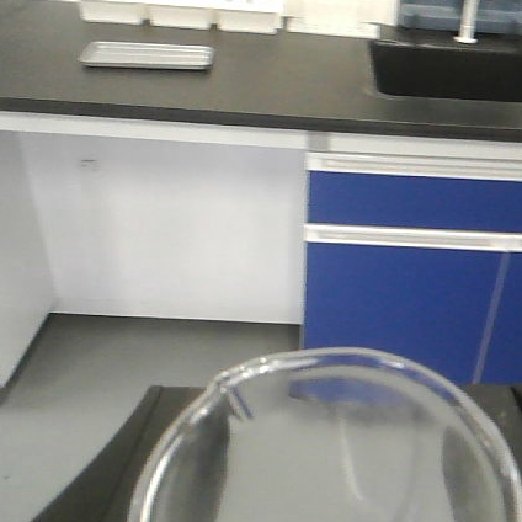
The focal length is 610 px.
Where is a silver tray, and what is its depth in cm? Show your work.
Location: (124, 54)
Edge pixels: (82, 53), (212, 58)
Span in the image = sqrt((212 - 82)^2 + (58 - 53)^2) = 130 px
Actual span ≈ 24.9 cm
Depth = focal length * actual span / span in the image = 610 * 24.9 / 130 = 116.8 cm
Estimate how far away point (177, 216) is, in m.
1.528
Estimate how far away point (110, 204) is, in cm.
151.0
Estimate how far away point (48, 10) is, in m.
1.492
